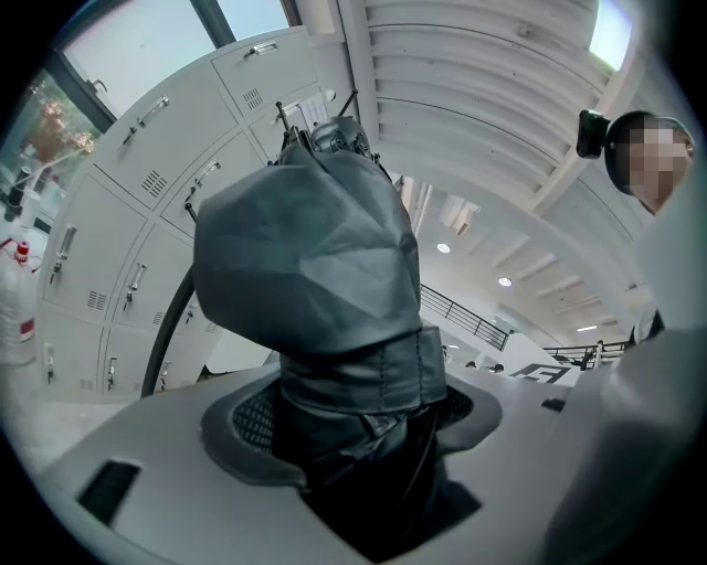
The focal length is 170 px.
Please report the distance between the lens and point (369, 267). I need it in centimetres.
7.0cm
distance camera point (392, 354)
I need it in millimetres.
66mm
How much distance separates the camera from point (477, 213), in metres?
3.754m
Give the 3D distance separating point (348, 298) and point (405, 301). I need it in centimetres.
2.6cm
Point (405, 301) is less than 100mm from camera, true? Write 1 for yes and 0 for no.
1
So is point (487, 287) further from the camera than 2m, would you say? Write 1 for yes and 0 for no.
1
